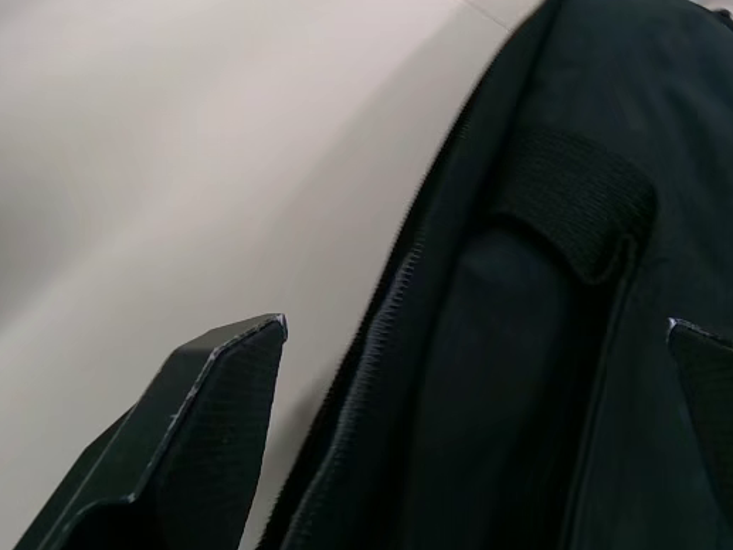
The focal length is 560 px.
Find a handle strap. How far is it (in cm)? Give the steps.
Position in the image: (574, 203)
Opposite edges: (512, 150), (638, 248)
Apparent size = sqrt((638 - 512)^2 + (248 - 150)^2) = 160 px
Physical size ≈ 4.5 cm
Distance from the camera = focal length * physical size / apparent size = 560 * 4.5 / 160 = 15.8 cm
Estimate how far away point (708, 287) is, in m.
0.157
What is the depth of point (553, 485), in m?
0.119
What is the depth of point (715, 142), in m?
0.186
